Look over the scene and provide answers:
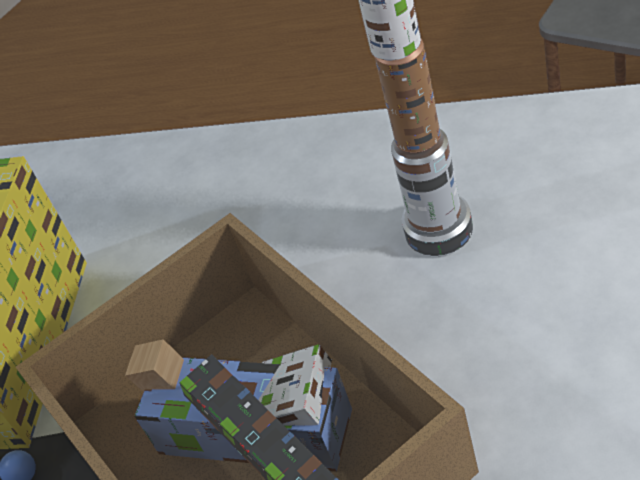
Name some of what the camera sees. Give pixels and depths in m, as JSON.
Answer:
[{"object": "box", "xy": [297, 386], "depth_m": 1.067}, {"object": "ball", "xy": [17, 466], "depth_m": 1.158}]

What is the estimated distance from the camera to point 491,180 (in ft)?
4.400

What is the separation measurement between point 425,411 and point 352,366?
0.141m

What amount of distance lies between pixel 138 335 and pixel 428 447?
1.341ft

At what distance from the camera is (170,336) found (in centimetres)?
125.6

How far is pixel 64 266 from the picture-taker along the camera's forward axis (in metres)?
1.342

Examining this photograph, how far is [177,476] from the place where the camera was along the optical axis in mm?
1142

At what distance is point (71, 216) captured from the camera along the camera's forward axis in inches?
58.35

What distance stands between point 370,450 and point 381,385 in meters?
0.070

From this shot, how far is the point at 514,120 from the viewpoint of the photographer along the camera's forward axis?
140.7 cm

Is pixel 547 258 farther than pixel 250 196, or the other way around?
pixel 250 196

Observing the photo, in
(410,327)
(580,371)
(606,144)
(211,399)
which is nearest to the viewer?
(211,399)

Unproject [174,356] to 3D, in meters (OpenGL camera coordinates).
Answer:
(-0.158, -0.127, -1.133)

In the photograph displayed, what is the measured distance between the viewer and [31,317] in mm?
1248

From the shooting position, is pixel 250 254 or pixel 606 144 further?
pixel 606 144

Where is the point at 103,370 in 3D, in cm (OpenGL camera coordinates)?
(-25.3, -15.2, -121.4)

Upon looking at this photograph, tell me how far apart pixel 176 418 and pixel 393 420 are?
23.3 centimetres

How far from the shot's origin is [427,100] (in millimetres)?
1128
